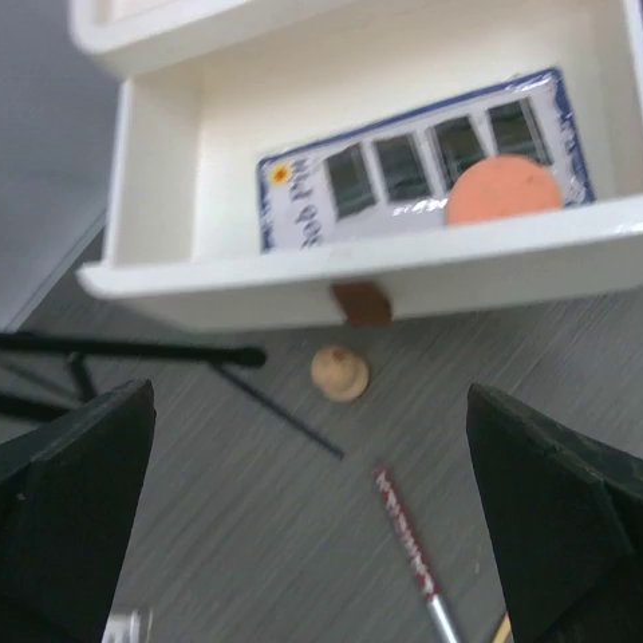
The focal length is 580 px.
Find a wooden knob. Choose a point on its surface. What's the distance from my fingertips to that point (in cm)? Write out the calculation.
Where the fingertips would meet: pixel (309, 394), depth ≈ 14.9 cm
Wooden knob: pixel (339, 373), depth ≈ 40.8 cm
Forward = object depth - fingertip depth = 40.8 - 14.9 = 25.9 cm
Right of the fingertips ≈ 1.7 cm
Down from the fingertips ≈ 1.6 cm
Distance = √(forward² + right² + down²) = √(25.9² + 1.7² + 1.6²) = 26.0 cm
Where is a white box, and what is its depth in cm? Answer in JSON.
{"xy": [153, 213], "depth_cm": 30.8}
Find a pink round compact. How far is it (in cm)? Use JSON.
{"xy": [504, 192], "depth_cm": 27.2}
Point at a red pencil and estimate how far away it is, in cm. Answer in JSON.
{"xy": [409, 528], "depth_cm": 39.7}
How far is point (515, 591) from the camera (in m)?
0.113
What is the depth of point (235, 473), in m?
0.464
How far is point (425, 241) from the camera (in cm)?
22.2
